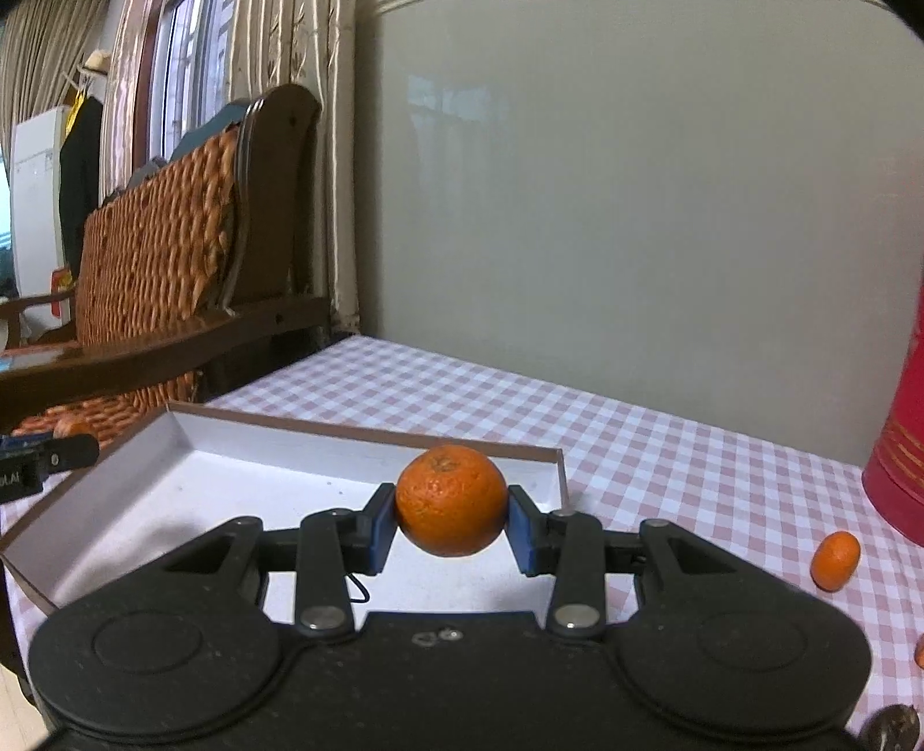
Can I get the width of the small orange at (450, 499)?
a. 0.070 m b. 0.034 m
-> b. 0.034 m
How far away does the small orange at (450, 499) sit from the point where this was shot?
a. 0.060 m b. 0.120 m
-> b. 0.120 m
